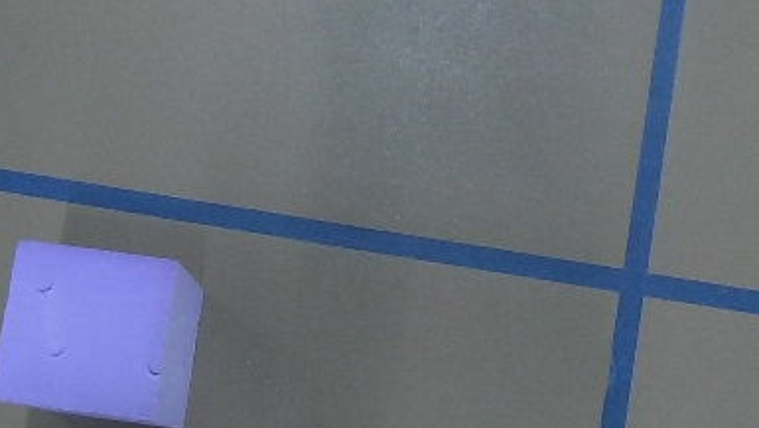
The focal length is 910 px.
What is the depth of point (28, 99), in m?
0.409
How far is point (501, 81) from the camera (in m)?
0.401
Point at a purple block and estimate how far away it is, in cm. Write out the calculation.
Location: (99, 330)
Edge pixels: (85, 415), (110, 251)
Size in the image = √((110 − 85)² + (415 − 251)²) = 166 px
True size ≈ 6.1 cm
Distance = focal length × true size / size in the image = 910 × 6.1 / 166 = 33.4 cm
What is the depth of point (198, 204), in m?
0.399
